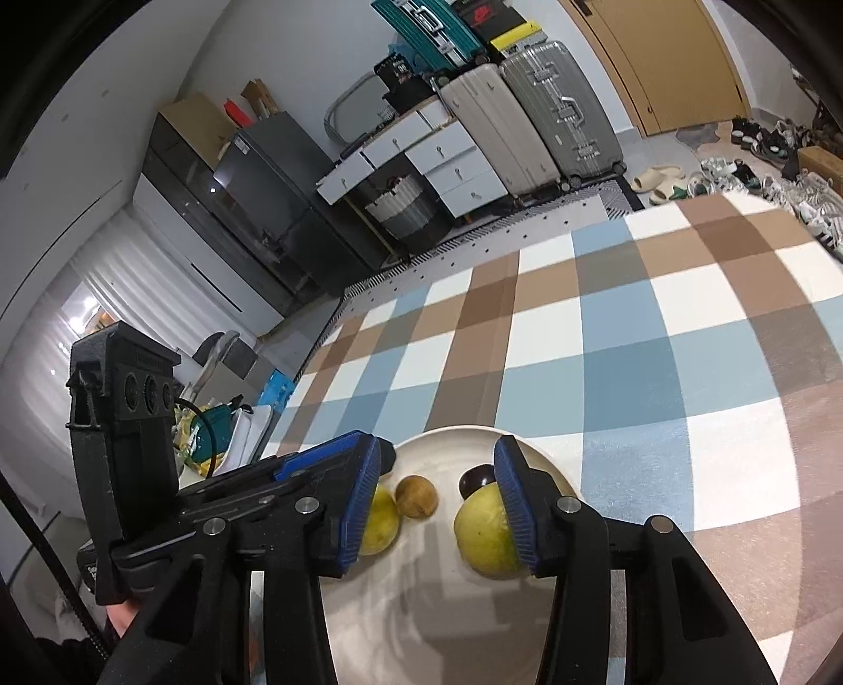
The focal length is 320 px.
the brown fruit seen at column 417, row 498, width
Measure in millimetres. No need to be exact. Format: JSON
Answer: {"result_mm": 27}
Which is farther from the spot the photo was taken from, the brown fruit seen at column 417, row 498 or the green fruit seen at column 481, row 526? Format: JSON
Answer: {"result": "brown fruit"}
